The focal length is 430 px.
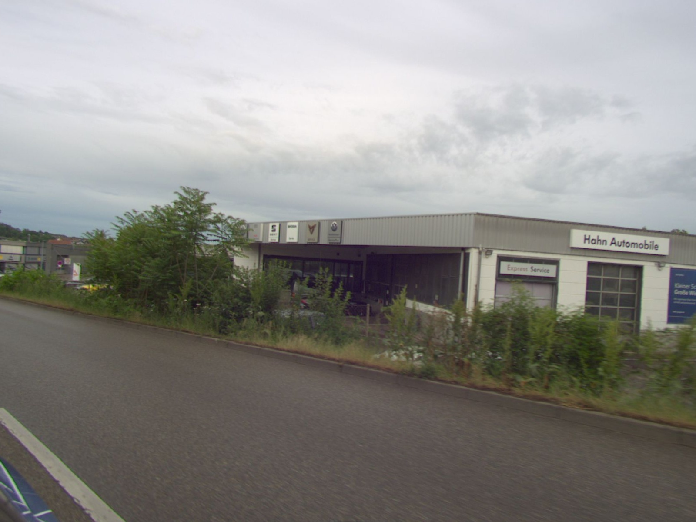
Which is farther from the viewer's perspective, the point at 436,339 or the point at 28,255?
the point at 28,255

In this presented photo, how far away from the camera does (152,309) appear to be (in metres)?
11.9

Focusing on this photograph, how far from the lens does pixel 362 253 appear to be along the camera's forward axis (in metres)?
34.6

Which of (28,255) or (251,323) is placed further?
(28,255)

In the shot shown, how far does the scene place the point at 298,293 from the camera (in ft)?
31.9

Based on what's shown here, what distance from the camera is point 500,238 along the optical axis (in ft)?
59.1

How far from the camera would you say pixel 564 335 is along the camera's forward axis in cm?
624

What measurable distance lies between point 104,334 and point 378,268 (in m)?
22.0

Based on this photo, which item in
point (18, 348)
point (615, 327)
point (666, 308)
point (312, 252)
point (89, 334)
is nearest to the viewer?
point (615, 327)

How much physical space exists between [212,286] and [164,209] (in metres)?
2.47

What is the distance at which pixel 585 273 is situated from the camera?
19029mm

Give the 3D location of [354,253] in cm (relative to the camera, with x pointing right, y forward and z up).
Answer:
(50, 3450, 60)

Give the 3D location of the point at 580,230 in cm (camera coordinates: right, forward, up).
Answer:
(1009, 1872, 127)

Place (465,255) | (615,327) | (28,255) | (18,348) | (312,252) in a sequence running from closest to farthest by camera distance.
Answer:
(615,327)
(18,348)
(465,255)
(312,252)
(28,255)

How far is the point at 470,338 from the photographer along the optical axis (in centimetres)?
1781

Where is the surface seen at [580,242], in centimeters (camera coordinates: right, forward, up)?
(1010, 1872, 76)

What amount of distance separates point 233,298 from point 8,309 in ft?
39.4

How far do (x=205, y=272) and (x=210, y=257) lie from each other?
1.52ft

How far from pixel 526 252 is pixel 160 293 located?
46.9ft

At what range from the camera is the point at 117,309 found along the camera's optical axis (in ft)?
44.7

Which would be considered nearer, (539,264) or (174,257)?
(174,257)

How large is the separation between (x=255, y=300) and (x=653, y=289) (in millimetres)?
19063

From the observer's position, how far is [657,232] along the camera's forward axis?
19.8 metres
